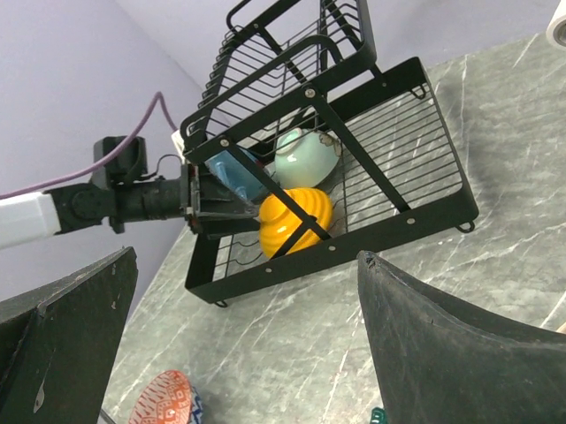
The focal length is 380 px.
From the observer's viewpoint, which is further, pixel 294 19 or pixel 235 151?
pixel 294 19

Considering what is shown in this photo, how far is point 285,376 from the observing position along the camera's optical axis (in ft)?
1.50

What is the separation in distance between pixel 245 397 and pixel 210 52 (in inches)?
27.70

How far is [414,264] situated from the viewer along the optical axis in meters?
0.44

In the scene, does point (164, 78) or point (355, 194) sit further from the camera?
point (164, 78)

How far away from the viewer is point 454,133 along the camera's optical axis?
528 mm

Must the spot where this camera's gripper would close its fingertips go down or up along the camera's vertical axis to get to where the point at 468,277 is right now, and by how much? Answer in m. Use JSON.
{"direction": "down", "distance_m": 0.048}

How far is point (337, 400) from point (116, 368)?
1.557 feet

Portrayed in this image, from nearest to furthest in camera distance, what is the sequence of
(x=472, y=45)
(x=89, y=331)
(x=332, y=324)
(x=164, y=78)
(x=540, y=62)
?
(x=89, y=331), (x=332, y=324), (x=540, y=62), (x=472, y=45), (x=164, y=78)

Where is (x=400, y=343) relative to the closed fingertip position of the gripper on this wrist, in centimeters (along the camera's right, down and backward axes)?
(4.6, 1.7, 4.4)

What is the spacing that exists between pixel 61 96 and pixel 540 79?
806 mm

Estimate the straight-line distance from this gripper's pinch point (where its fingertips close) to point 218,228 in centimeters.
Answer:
41.8

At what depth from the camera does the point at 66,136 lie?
74.3 centimetres

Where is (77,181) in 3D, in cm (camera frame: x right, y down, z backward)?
(-40.7, -6.0, -73.0)

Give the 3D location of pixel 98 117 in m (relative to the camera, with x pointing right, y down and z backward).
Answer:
(-0.396, -0.204, -0.795)

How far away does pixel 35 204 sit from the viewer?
16.82 inches

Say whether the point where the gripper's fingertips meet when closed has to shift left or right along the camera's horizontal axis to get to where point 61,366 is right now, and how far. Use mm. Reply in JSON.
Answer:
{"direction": "left", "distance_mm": 39}

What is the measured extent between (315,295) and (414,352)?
418 millimetres

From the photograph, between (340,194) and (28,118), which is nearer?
(340,194)

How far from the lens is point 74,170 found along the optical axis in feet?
2.47

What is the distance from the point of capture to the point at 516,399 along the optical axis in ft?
0.20

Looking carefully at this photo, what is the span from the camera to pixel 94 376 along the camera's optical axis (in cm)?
10.9

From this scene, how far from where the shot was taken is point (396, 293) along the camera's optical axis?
107mm

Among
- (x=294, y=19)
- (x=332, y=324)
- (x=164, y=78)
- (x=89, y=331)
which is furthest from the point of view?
(x=164, y=78)

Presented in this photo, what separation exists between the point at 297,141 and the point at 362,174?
11.0cm

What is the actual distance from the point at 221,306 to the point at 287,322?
14.3 cm

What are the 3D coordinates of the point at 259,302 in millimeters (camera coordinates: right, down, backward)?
(-35, 133, -562)
